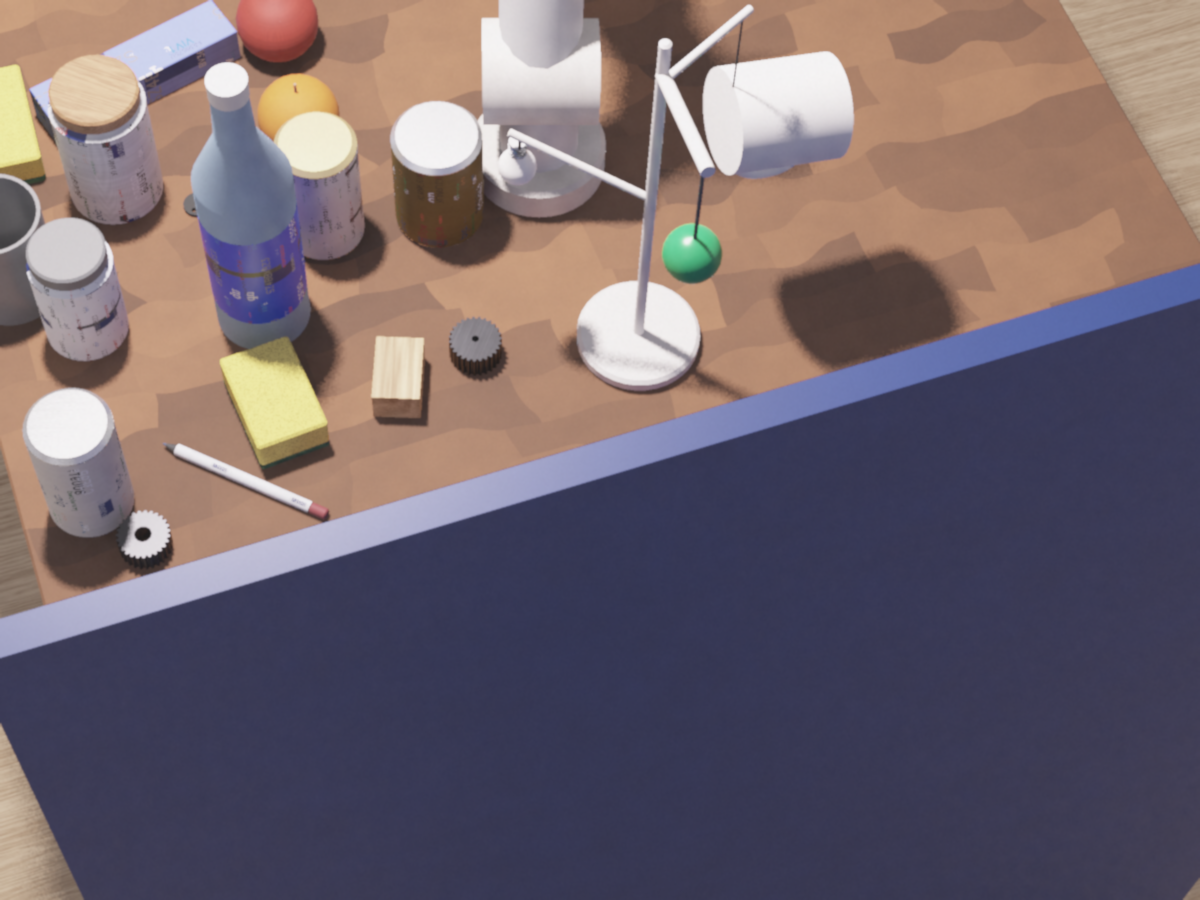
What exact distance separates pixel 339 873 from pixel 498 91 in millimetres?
657

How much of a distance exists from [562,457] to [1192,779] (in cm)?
108.0

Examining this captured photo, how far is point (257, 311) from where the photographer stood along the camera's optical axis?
1.855m

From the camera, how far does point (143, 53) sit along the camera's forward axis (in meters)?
2.006

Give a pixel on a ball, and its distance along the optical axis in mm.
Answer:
(692, 254), 1643 mm

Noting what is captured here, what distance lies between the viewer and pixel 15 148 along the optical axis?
1955 millimetres

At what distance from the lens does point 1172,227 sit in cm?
199.9

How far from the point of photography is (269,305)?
185.2cm

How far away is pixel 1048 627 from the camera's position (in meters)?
1.600

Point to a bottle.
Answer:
(248, 220)

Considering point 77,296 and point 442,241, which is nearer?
point 77,296

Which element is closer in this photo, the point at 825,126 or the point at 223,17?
the point at 825,126

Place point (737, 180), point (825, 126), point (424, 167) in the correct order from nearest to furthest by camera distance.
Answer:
point (825, 126) < point (424, 167) < point (737, 180)

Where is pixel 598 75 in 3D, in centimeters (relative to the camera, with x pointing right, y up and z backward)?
(-0.1, 29.6, -185.8)

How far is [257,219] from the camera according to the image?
1751mm

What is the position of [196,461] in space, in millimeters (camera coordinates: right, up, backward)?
(-317, -9, -1845)

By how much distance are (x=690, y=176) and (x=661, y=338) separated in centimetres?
17.6

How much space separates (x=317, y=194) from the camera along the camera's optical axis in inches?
73.47

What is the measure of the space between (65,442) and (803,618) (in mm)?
600
